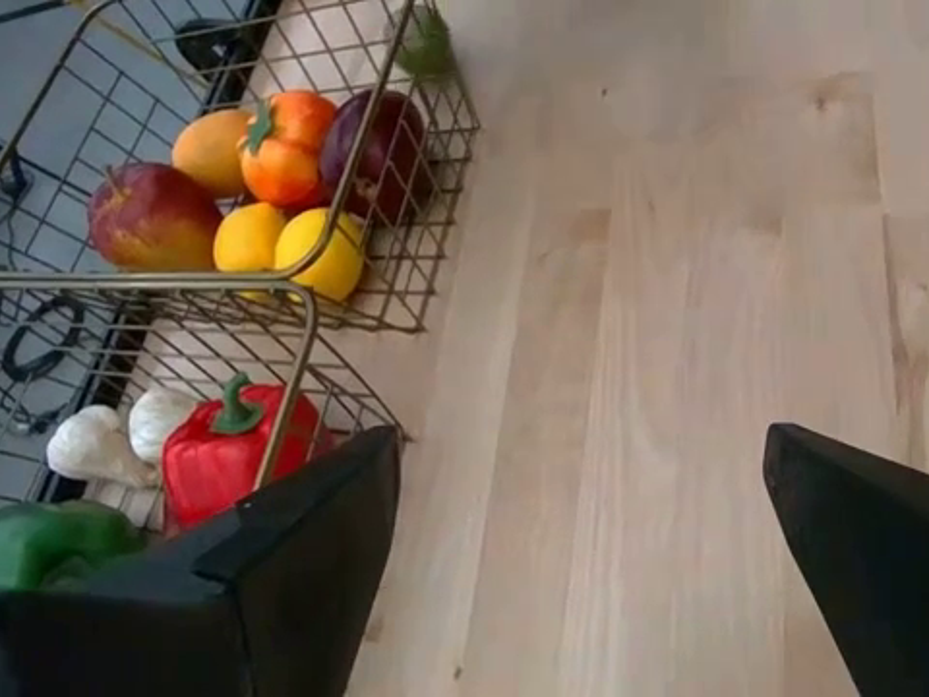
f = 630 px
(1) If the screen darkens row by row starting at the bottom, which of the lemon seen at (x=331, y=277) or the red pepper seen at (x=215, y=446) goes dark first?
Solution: the red pepper
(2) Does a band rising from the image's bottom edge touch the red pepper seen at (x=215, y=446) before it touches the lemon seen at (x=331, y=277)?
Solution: yes
